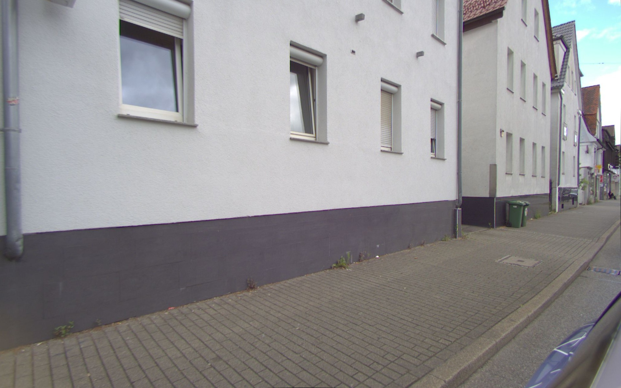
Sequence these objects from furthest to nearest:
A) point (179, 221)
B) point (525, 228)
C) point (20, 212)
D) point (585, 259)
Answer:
point (525, 228) > point (585, 259) > point (179, 221) > point (20, 212)

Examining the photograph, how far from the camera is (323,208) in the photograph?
5299 mm

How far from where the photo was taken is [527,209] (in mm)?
13784

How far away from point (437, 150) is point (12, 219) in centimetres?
853

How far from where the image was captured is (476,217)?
11.6 meters

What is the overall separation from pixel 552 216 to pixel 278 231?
625 inches

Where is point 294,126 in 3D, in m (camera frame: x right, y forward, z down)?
(-0.22, 5.98, -1.14)

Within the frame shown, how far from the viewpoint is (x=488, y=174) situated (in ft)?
37.1

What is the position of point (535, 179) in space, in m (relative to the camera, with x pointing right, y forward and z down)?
(10.43, 14.62, -0.46)

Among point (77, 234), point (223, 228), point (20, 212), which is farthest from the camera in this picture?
point (223, 228)

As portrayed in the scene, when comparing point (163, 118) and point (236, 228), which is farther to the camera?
point (236, 228)

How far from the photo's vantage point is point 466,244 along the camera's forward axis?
7.84 meters

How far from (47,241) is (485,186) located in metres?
12.2

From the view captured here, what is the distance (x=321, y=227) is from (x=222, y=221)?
1.82m

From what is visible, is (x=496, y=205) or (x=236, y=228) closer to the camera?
(x=236, y=228)

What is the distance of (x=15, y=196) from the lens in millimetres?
2629

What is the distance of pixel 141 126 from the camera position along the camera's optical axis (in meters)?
3.43

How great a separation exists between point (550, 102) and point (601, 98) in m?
22.0

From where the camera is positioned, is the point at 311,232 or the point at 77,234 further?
the point at 311,232

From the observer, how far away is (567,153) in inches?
819

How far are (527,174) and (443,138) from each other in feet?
25.1

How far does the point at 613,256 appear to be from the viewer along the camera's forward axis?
283 inches

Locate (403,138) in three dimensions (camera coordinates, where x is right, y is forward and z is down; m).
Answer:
(2.14, 7.04, -1.09)
